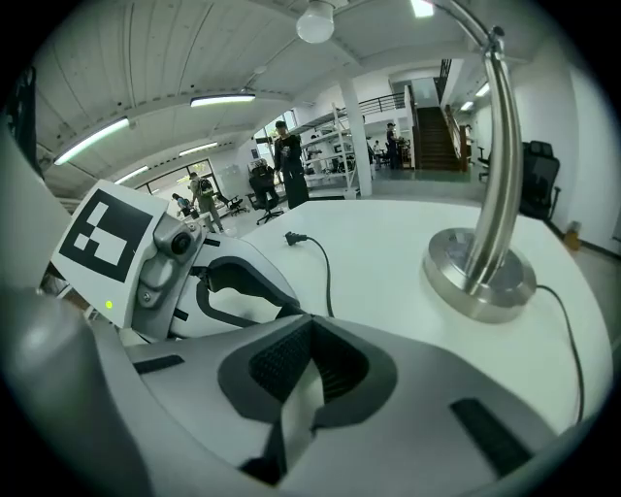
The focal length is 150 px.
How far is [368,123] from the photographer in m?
3.798

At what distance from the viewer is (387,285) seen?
16.5cm

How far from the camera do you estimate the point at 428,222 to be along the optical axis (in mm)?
251

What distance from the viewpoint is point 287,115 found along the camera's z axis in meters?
4.020

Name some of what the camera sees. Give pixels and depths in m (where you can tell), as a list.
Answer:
- loose plug [292, 238]: 0.300 m
- hall [287, 160]

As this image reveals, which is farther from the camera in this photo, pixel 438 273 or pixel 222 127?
pixel 222 127

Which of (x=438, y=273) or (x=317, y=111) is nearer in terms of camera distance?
(x=438, y=273)

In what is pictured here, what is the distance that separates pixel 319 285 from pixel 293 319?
99 millimetres

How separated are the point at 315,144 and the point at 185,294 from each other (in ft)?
12.824

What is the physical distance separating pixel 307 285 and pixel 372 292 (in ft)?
0.287

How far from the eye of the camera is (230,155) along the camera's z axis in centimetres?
473.4

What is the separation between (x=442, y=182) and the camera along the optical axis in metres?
2.247

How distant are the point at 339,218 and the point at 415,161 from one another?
490.8 centimetres

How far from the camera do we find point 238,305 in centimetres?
19.7

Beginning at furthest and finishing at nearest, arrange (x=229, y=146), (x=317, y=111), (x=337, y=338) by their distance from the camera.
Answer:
(x=229, y=146) → (x=317, y=111) → (x=337, y=338)

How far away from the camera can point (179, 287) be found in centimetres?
8.9

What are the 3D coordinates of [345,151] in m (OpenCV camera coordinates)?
(0.704, -1.926, 2.678)

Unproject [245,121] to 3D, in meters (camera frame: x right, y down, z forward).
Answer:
(-1.972, -3.722, 3.411)
